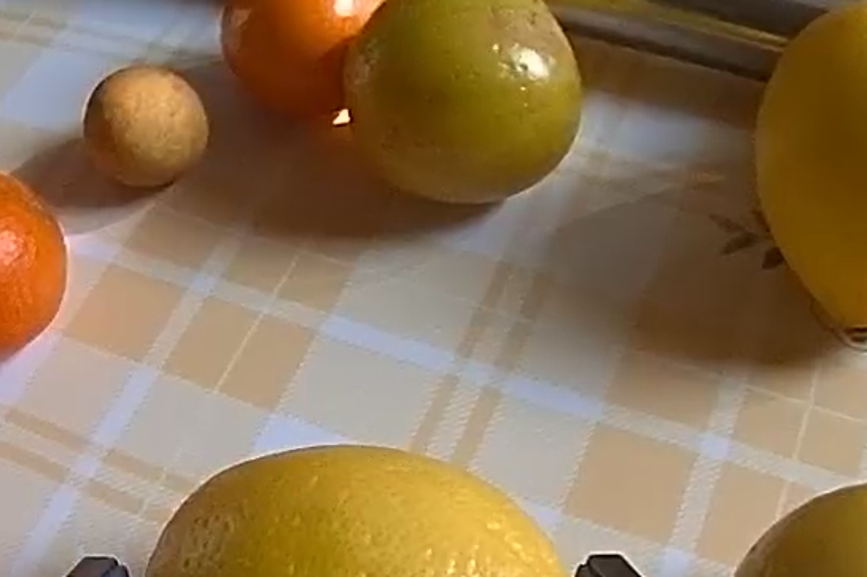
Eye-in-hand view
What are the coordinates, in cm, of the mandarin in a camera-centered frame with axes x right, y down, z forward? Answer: [-1.2, -6.0, 24.5]
